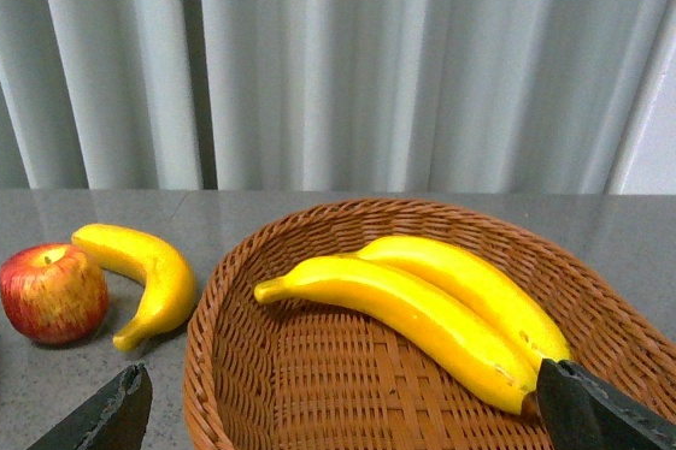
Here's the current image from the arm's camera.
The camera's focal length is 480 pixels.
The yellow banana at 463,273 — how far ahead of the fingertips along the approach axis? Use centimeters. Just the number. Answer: 22.7
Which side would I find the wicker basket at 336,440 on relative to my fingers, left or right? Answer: right
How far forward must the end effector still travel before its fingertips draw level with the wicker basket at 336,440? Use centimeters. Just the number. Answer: 11.0
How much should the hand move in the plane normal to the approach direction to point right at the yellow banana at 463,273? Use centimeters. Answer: 11.8 right; 11.1 down
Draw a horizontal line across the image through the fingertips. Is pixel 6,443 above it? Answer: no
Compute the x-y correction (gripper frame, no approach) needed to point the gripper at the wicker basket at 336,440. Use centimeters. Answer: 1.7 right; 15.2 down
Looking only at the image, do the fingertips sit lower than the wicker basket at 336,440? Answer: no
